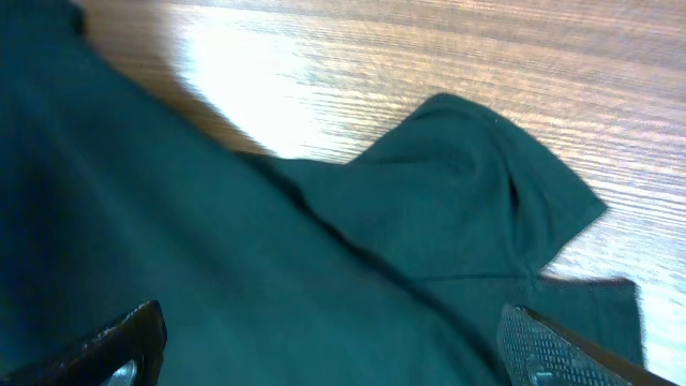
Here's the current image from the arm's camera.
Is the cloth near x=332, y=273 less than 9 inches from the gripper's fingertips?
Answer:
Yes.
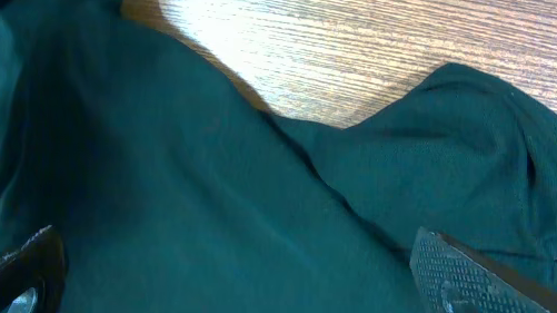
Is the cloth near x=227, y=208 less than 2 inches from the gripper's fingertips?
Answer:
No.
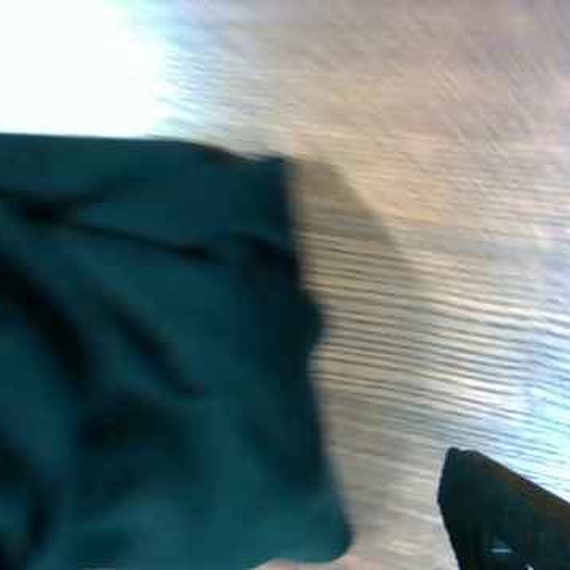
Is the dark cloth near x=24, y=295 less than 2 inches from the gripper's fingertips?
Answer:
No.
